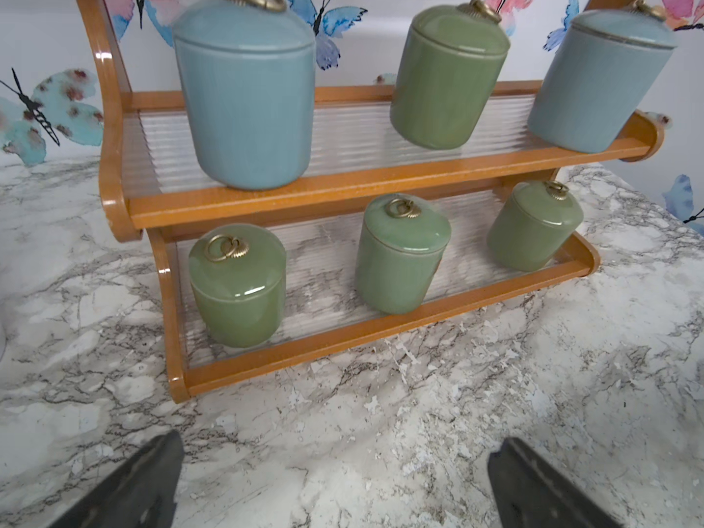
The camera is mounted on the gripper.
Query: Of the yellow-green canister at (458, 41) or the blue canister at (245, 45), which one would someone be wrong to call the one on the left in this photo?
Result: The yellow-green canister
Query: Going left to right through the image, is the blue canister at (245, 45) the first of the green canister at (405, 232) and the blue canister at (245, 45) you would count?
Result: Yes
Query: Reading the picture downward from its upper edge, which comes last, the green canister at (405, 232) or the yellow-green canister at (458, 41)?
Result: The green canister
